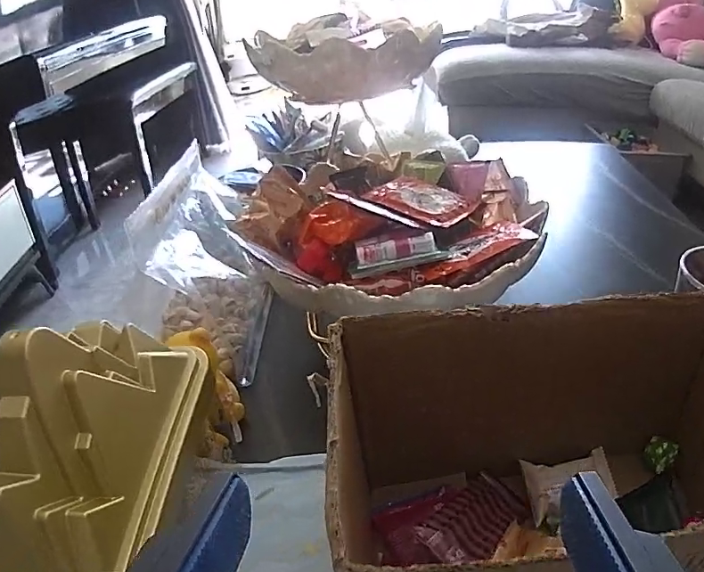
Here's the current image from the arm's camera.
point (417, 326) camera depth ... 0.283 m
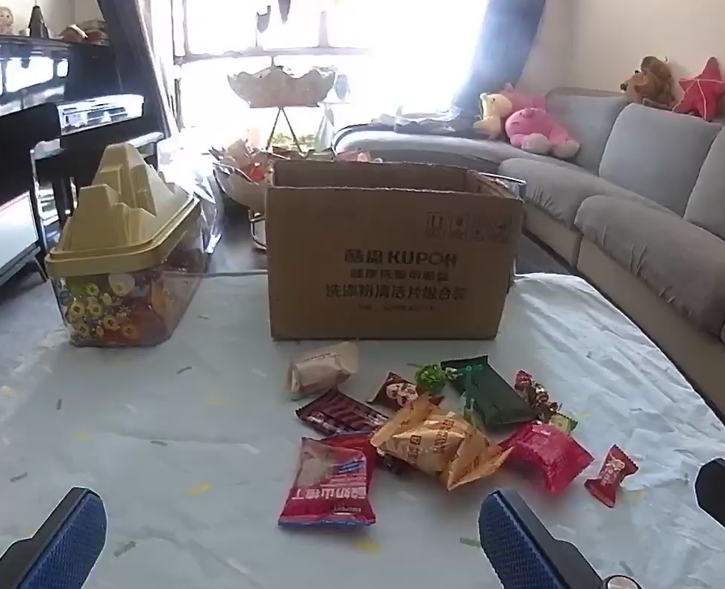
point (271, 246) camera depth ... 0.383 m
